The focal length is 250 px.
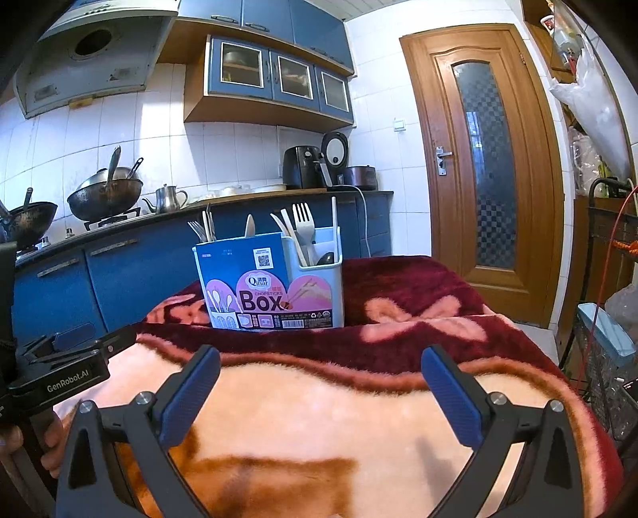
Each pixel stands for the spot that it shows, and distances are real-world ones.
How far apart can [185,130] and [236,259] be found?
1.20 meters

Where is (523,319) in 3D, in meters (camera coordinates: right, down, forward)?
(1.241, 0.263, 1.084)

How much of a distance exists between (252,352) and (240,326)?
0.07 meters

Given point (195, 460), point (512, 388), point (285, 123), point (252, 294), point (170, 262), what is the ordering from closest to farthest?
point (195, 460)
point (512, 388)
point (252, 294)
point (170, 262)
point (285, 123)

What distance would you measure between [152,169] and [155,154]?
0.260ft

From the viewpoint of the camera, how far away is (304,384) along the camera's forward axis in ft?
0.63

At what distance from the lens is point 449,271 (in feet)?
1.34

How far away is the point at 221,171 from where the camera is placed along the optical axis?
3.877ft

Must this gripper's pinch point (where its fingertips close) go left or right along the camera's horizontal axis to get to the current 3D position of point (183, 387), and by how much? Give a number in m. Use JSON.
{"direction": "left", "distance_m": 0.051}

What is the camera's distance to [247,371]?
212 millimetres

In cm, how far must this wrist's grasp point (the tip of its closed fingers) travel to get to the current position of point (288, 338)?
15.0

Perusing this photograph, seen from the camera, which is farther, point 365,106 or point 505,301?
point 365,106

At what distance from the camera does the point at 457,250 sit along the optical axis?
4.261ft

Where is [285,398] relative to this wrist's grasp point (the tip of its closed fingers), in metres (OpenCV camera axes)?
(-0.028, 0.061, 0.047)

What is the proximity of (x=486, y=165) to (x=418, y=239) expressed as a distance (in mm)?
657

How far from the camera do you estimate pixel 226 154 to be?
3.882ft

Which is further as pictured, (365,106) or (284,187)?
(365,106)

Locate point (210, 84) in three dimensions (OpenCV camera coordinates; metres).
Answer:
(-0.478, -0.845, 0.744)

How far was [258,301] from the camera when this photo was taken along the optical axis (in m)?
0.28

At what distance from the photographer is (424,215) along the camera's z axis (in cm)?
140.7

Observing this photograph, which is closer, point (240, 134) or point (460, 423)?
point (460, 423)

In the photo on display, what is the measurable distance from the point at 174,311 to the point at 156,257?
1.035 ft

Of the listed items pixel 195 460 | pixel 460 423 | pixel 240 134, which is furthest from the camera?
pixel 240 134

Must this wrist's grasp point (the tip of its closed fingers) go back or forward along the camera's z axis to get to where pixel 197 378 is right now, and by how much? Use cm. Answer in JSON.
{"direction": "back", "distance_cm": 4.5}

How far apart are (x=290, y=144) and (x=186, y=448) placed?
1.71 m

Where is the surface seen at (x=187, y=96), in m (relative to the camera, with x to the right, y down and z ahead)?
(-0.681, -0.929, 0.866)

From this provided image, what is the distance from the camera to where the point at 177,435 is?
60mm
